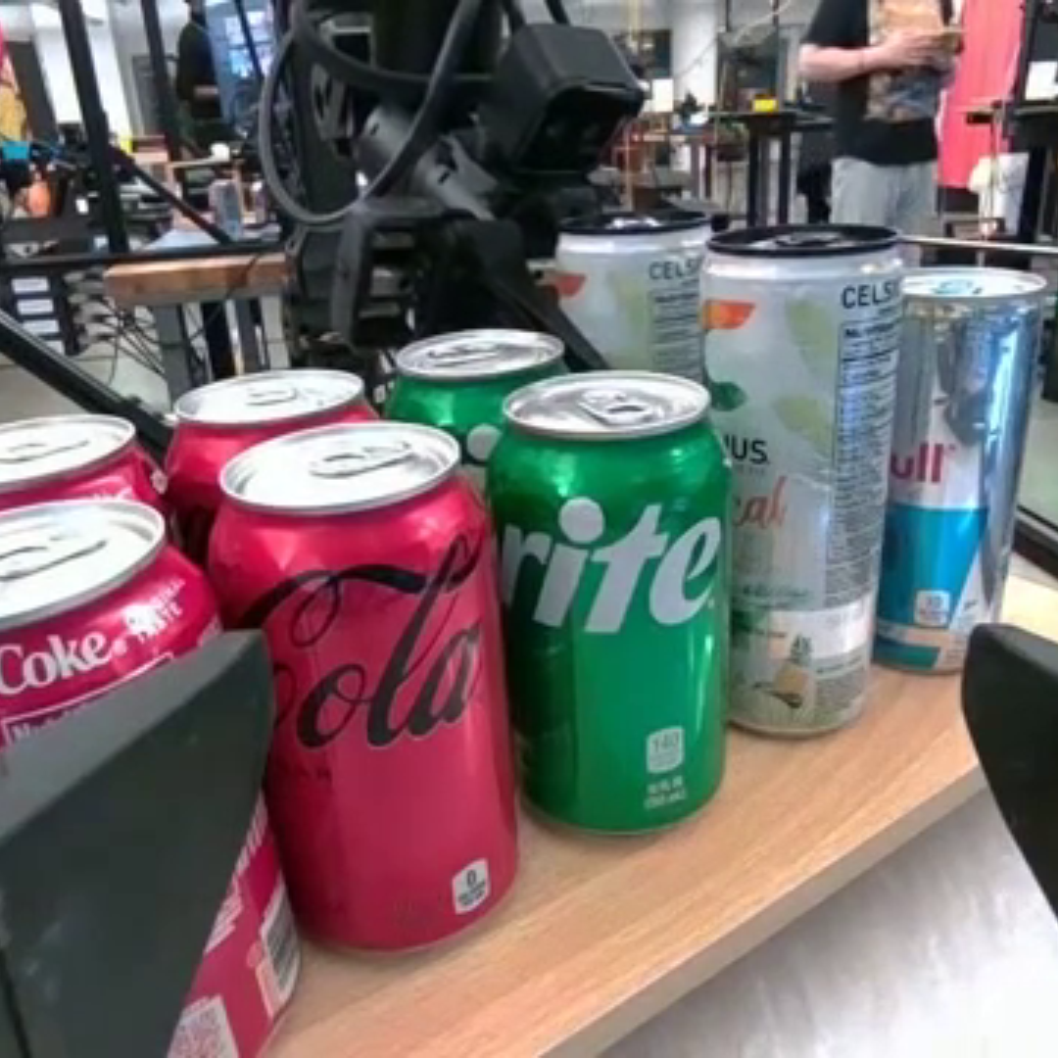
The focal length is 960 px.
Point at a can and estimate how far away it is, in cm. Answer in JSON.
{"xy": [606, 483], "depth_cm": 23.3}
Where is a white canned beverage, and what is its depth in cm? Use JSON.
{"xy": [803, 295], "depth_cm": 25.7}
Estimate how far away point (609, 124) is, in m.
0.366
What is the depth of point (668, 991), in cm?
23.8
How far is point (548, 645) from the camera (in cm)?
25.4
